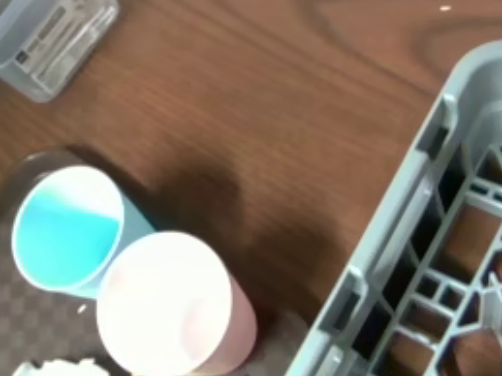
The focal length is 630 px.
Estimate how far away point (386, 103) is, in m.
0.412
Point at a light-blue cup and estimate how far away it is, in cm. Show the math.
Position in the image: (80, 221)
Opposite edges: (30, 282), (113, 185)
Apparent span = sqrt((113 - 30)^2 + (282 - 185)^2) = 128 px
Real span ≈ 7.6 cm
Depth = focal length * real span / apparent span = 630 * 7.6 / 128 = 37.4 cm
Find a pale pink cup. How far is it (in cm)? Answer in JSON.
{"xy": [175, 314], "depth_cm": 36.1}
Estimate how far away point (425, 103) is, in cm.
40.1
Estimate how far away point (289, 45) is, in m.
0.461
